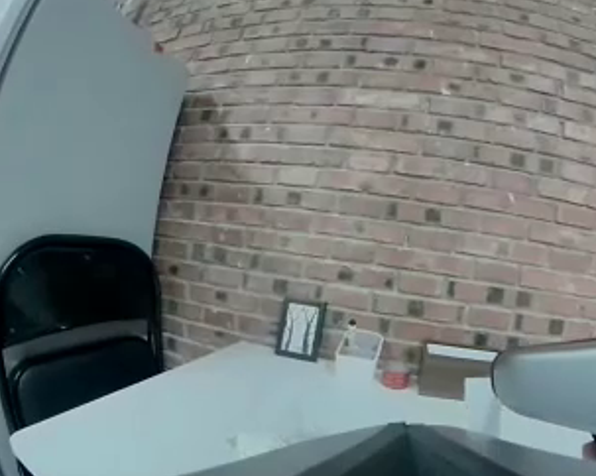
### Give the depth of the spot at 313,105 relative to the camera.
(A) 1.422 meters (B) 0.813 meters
(B)

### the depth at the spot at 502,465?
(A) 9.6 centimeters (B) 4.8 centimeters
(B)

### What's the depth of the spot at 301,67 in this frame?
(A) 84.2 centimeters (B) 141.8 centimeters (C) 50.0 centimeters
(A)

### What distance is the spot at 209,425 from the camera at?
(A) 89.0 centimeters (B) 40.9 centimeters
(B)

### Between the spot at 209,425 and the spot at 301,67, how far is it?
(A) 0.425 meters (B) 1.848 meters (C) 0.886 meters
(C)

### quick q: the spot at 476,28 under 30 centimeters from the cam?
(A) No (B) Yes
(A)

